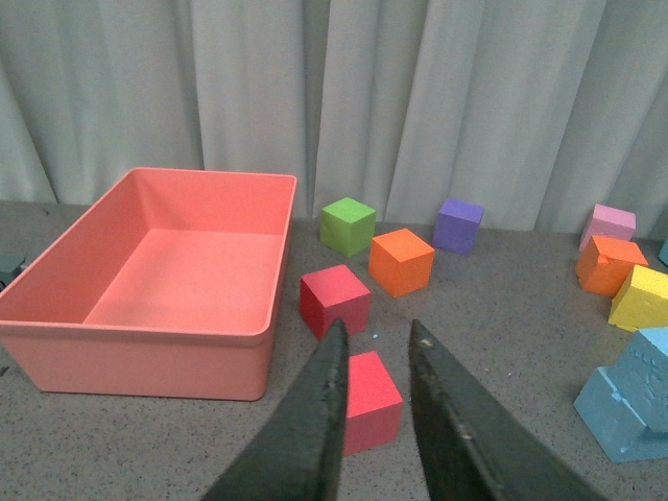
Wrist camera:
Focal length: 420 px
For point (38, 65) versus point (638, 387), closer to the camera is point (638, 387).
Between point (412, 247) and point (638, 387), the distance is 29 centimeters.
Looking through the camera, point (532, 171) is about 68 centimeters away.
